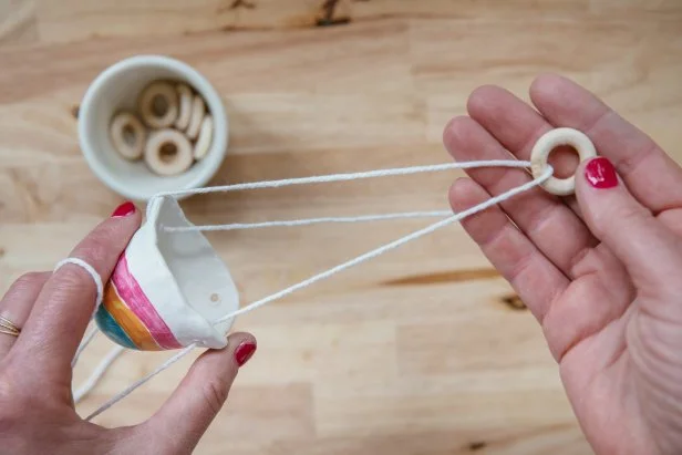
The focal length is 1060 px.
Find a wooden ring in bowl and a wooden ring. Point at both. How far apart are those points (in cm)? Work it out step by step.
Wooden ring in bowl: at (168, 152), depth ≈ 57.0 cm
Wooden ring: at (553, 144), depth ≈ 48.4 cm
Difference across the image ≈ 18.9 cm
Depth difference = 57.0 - 48.4 = 8.6 cm
Straight-line distance = sqrt(difference across the image^2 + depth difference^2) = sqrt(18.9^2 + 8.6^2) = 20.8 cm
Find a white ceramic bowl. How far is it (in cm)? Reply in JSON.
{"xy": [125, 97], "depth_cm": 56.1}
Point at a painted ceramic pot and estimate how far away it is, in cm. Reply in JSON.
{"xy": [167, 288], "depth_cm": 43.3}
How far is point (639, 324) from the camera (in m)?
0.454
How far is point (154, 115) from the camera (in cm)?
57.2
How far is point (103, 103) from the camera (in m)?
0.546
